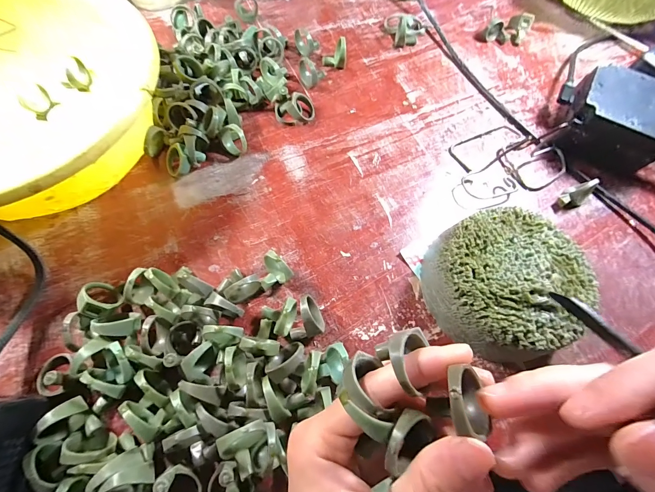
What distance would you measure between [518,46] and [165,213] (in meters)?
0.434

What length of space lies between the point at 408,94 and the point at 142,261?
12.01 inches

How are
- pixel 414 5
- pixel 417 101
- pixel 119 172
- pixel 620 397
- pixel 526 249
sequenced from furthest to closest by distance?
pixel 414 5 > pixel 417 101 > pixel 119 172 > pixel 526 249 > pixel 620 397

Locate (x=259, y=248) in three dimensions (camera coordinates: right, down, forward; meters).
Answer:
(-0.056, 0.002, 0.254)

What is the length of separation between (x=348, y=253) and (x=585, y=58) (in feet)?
1.247

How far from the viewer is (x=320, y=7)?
378 millimetres

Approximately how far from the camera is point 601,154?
289 millimetres

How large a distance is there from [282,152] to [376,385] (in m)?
0.227

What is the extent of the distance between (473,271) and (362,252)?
0.085 m

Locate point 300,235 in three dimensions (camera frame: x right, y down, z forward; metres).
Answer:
(-0.023, -0.009, 0.260)

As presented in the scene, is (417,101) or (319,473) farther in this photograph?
(417,101)

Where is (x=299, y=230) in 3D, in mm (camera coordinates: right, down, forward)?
(-24, -14, 262)

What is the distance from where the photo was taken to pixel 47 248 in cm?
24.4

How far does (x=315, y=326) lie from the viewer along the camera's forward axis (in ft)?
0.691

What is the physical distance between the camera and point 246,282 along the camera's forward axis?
0.726 feet

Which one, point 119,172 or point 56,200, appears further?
point 119,172

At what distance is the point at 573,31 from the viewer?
37.9 centimetres

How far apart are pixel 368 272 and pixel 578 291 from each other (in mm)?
140

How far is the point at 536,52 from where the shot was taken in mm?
366

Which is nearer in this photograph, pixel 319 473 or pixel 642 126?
pixel 319 473

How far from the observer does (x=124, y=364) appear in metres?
0.192

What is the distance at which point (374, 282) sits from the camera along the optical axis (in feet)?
0.815

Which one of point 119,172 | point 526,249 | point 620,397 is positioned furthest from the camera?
point 119,172
